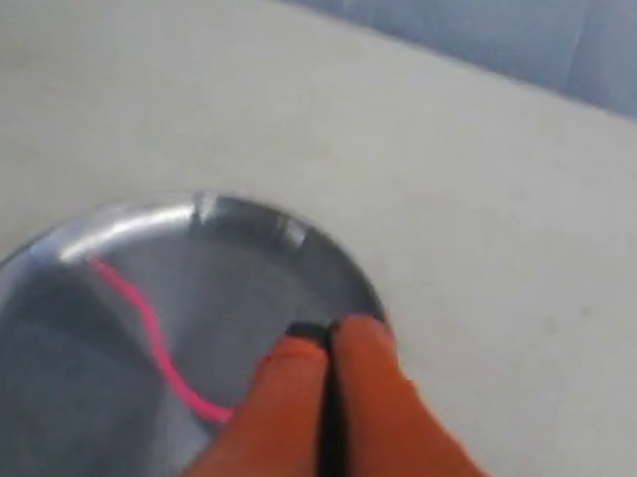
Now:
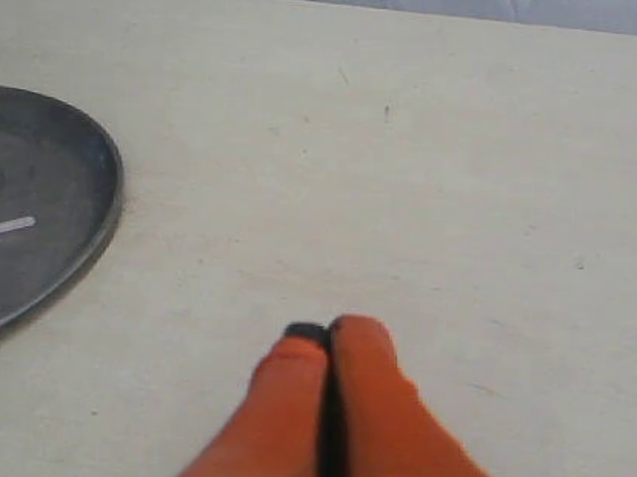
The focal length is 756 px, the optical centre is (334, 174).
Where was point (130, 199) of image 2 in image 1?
hidden
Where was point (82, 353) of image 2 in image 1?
out of view
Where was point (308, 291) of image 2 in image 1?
out of view
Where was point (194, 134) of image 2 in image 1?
[465, 307]
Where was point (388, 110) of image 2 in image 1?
out of view
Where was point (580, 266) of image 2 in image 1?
out of view
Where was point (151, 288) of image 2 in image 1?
out of view
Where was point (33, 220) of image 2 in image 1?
hidden
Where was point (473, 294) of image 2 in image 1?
out of view
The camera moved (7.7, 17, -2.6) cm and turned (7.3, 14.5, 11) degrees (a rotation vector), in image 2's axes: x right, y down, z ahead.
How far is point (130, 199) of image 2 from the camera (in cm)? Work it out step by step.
In image 1: hidden, so can't triangulate
Depth ≈ 44.9 cm
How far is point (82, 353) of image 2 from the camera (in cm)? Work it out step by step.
In image 1: out of view, so can't triangulate
Depth ≈ 35.0 cm
